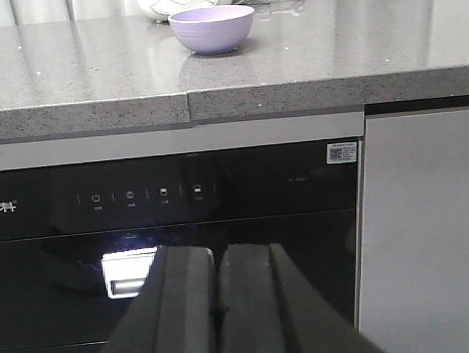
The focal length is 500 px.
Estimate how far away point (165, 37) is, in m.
0.929
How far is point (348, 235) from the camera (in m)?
0.725
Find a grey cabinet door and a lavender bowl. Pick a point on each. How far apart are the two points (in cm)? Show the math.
Grey cabinet door: pixel (449, 245), depth: about 73.3 cm
Lavender bowl: pixel (210, 27), depth: about 72.4 cm
Gap across the image: about 46.8 cm
Depth gap = 73.3 - 72.4 = 0.9 cm
Straight-line distance = sqrt(gap across the image^2 + depth gap^2) = sqrt(46.8^2 + 0.9^2) = 46.8 cm
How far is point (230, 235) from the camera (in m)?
0.725
